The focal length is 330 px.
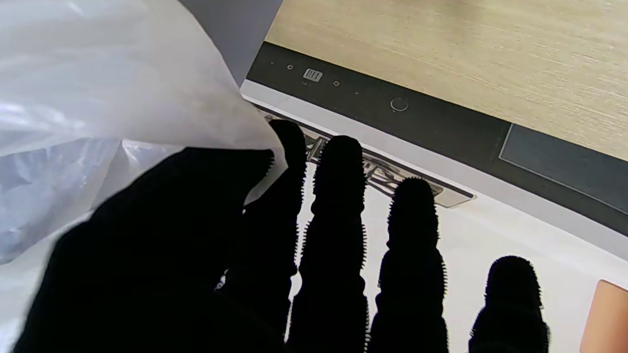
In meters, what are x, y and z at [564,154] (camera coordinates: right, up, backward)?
(0.309, 0.027, -0.425)

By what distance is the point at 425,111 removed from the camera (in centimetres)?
46.9

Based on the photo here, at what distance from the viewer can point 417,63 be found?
1.256 ft

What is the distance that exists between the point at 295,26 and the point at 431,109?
21.7cm

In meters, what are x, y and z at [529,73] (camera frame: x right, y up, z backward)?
(0.193, 0.093, -0.306)

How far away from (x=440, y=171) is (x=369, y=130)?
0.110 metres

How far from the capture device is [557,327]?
0.378m

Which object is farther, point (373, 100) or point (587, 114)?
point (373, 100)

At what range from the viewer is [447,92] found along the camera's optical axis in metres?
0.410

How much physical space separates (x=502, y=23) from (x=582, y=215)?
27.5 centimetres

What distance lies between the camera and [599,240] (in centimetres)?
39.7

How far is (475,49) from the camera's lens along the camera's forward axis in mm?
311

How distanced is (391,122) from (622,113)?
23.9 cm

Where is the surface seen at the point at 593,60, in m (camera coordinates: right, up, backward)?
(0.210, 0.087, -0.257)

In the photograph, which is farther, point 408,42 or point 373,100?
point 373,100

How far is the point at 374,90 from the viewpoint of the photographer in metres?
0.491

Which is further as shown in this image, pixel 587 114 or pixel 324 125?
pixel 324 125

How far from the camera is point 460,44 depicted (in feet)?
1.028

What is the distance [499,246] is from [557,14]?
0.886 feet

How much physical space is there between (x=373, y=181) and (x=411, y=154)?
64 millimetres

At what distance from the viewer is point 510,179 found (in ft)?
1.438
